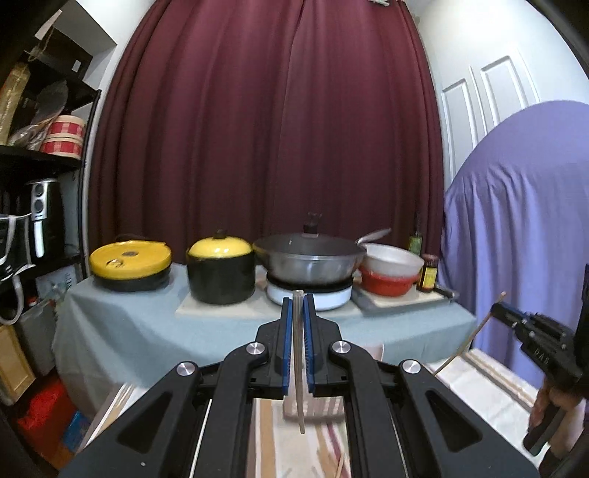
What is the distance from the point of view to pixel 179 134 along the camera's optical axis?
2.681 ft

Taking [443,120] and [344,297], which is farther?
[443,120]

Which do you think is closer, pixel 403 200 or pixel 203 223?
pixel 203 223

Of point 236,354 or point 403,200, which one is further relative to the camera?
point 403,200

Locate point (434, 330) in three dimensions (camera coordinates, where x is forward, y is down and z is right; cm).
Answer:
(53.7, 24.1, 39.9)

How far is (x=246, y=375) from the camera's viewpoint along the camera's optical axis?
6.5 cm

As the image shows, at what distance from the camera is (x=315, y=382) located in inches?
2.59

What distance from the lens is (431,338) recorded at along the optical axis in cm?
53.6

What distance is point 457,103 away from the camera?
773 millimetres

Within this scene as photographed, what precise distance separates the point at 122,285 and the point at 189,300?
21.1cm

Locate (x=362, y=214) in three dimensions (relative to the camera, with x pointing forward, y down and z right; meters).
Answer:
(1.017, -0.154, 0.305)

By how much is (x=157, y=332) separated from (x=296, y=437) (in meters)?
0.394

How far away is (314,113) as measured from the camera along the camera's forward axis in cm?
87.5

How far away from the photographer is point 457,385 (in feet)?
1.225

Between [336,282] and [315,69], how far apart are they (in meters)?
0.957

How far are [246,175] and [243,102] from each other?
350mm

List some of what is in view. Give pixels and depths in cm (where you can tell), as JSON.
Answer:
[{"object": "grey-clothed table", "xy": [147, 324], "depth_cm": 44.7}, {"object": "pale chopstick", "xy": [299, 367]}, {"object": "purple drape", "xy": [522, 228]}, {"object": "burner", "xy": [331, 299], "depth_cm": 56.7}, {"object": "clear plastic holder", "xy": [313, 408]}]

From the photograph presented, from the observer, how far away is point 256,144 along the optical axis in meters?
0.924
